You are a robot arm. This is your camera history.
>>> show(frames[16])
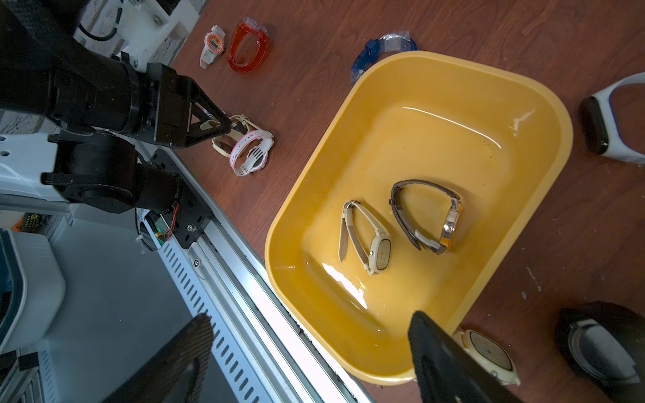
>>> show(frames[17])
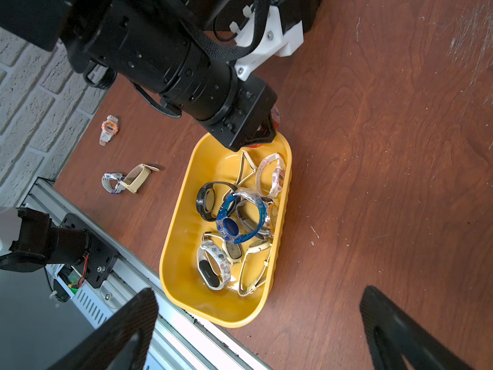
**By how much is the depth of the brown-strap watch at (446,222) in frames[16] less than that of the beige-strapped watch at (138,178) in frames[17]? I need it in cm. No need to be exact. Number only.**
23

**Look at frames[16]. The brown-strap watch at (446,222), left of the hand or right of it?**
right

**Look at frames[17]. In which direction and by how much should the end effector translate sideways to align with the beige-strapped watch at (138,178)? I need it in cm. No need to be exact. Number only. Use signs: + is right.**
-25

